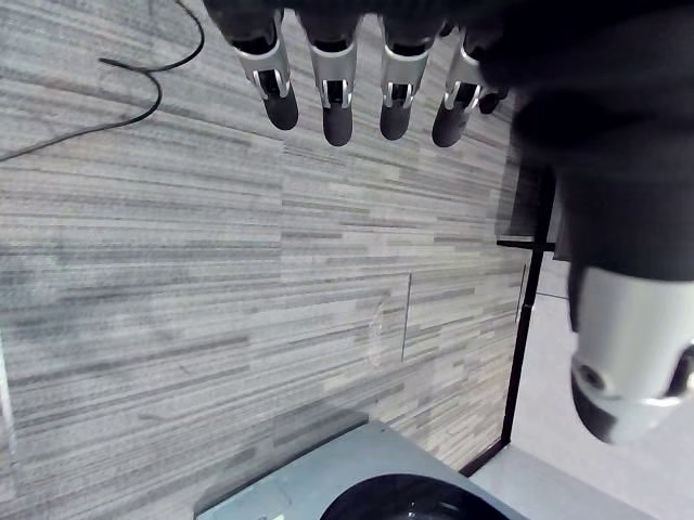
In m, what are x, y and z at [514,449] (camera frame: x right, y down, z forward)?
(0.833, 0.951, 1.732)

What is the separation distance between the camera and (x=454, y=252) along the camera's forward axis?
50.19 inches

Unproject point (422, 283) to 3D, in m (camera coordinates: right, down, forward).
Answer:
(0.232, 0.051, 1.150)

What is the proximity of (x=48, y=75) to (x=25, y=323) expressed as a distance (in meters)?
0.365

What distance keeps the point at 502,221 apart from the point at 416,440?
3.372 feet

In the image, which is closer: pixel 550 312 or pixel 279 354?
pixel 279 354

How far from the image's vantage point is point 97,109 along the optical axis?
0.512m

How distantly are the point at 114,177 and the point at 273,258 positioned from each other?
321mm

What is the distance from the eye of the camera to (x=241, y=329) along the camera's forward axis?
718 millimetres

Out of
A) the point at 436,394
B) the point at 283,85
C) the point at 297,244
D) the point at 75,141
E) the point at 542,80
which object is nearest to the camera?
the point at 542,80

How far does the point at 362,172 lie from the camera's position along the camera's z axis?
0.903 metres

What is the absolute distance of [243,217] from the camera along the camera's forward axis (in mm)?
692

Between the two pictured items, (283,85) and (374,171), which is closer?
(283,85)

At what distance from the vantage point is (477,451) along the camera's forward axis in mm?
1637

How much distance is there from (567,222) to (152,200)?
63.8 cm

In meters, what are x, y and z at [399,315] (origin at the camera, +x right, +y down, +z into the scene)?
(0.143, 0.155, 1.082)

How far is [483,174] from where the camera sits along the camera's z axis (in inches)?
53.59

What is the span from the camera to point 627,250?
0.257ft

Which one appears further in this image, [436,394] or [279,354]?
[436,394]

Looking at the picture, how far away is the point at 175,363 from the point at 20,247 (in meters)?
0.302

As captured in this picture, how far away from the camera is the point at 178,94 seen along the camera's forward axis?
0.585 m

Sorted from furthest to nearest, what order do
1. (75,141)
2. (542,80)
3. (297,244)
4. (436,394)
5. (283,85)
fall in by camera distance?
1. (436,394)
2. (297,244)
3. (75,141)
4. (283,85)
5. (542,80)

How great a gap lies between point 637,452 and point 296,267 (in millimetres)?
1646
